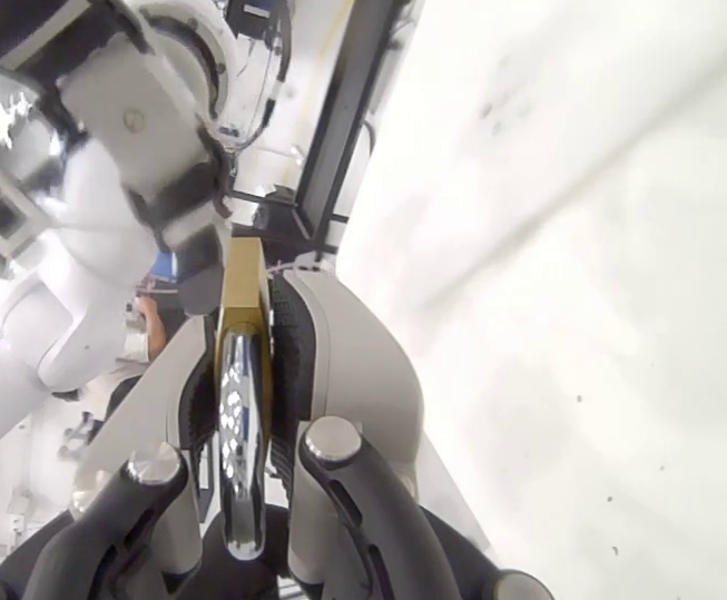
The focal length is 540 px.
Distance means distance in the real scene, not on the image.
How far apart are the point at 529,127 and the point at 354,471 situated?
1.066 ft

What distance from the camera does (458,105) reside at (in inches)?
17.96

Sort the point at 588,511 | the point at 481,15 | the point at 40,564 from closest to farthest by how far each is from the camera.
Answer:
the point at 40,564 → the point at 588,511 → the point at 481,15

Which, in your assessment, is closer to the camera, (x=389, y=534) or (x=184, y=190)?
(x=389, y=534)

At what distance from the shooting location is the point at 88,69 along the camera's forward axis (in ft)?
0.63

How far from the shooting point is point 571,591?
256 millimetres

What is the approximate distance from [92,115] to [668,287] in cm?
25.1

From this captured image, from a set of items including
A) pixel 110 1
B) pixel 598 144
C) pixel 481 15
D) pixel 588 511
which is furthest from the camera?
pixel 481 15

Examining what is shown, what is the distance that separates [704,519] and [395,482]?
0.18 m

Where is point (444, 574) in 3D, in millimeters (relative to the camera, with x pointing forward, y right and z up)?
(72, 11, -37)

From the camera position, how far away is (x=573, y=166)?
32.2 centimetres

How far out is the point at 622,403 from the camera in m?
0.26

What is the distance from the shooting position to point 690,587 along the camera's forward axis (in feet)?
0.69

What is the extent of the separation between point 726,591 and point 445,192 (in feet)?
1.03

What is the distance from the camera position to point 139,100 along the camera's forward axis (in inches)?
8.03

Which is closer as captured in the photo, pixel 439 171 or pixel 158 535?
pixel 158 535

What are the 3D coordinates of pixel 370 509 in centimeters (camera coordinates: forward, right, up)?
(8.0, 0.1, -3.2)

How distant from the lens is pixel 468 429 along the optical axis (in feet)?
1.17

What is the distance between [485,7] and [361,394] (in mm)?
430

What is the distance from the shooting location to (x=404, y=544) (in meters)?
0.07

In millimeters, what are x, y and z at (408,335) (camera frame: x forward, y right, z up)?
(460, 34, -32)

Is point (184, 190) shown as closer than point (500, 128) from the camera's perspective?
Yes
